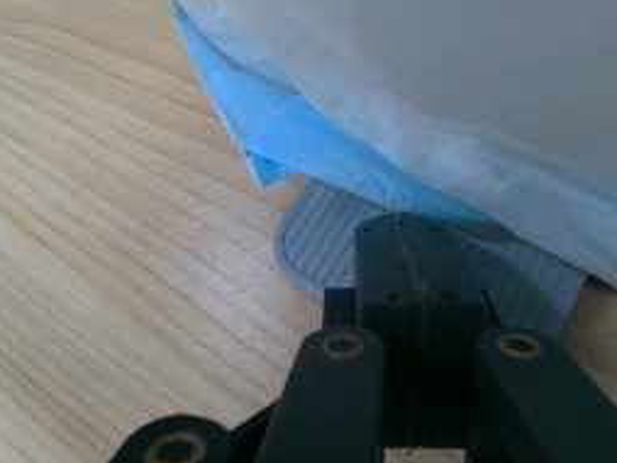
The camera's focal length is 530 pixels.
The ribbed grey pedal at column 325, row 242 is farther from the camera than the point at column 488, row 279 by 2.7 centimeters.
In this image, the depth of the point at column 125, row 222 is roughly 15.7 centimeters.
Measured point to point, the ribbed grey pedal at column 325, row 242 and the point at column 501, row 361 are 6.5 centimeters apart.
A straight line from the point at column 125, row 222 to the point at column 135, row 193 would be 1.1 centimeters long.
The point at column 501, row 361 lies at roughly 6.5 centimeters from the camera.
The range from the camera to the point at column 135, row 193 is 16.4 centimeters.
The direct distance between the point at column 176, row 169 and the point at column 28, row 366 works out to 6.7 centimeters.
